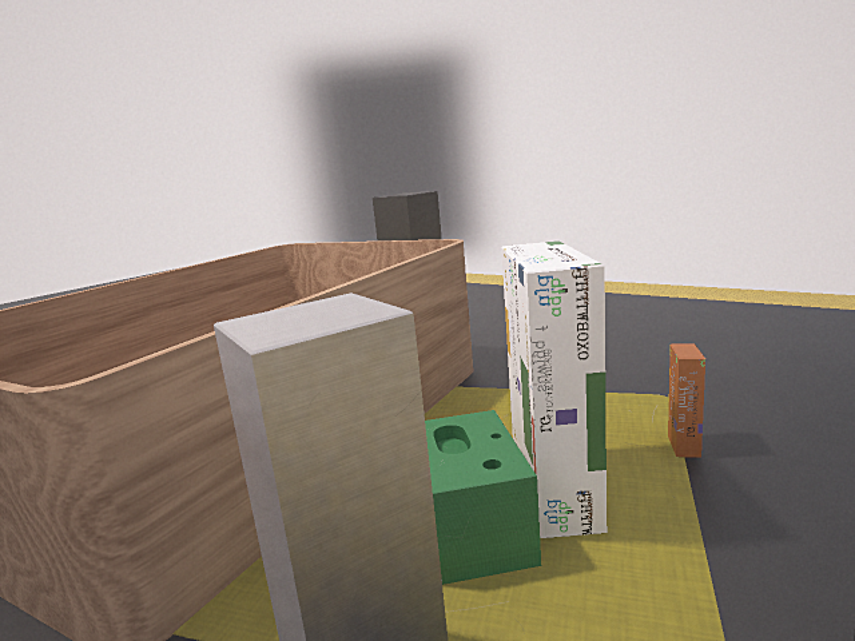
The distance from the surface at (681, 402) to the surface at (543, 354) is 5 inches.
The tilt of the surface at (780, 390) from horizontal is 0 degrees.
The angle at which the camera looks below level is 16 degrees.
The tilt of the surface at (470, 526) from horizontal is 90 degrees.
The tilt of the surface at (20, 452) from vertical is 0 degrees.
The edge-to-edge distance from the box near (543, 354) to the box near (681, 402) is 3 inches.
